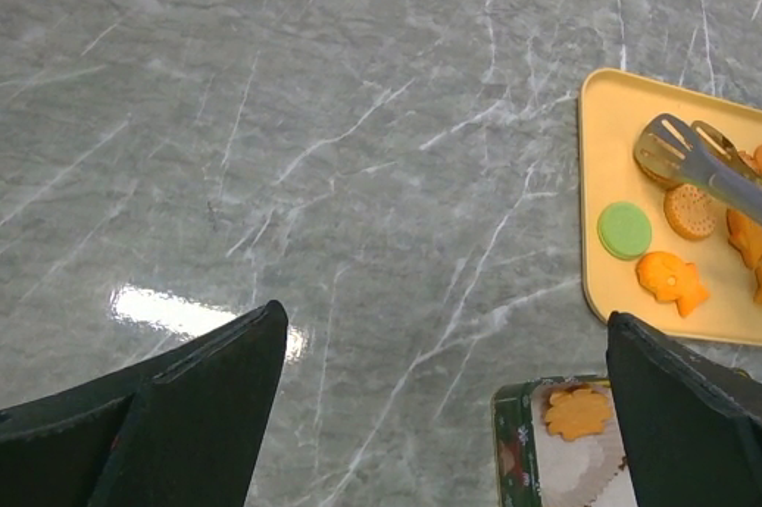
Prompt: How long do you think the orange cookie at 670,278 is in mm?
Response: about 58 millimeters

Prompt: What's the spatial distance between the orange cookie at 670,278 and the yellow tray at 621,102 in mm?
Response: about 160 millimeters

